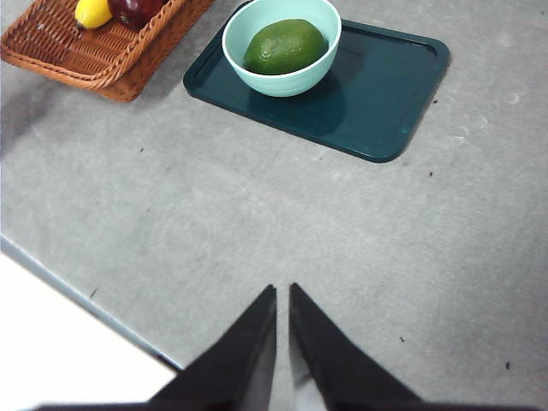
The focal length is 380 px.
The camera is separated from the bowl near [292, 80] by 36.7 centimeters.
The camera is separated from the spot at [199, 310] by 33.2 centimeters.
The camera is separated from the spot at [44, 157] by 44.3 centimeters.
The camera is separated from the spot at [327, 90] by 41.7 centimeters.
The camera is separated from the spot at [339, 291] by 32.1 centimeters.
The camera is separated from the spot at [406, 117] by 38.0 centimeters.
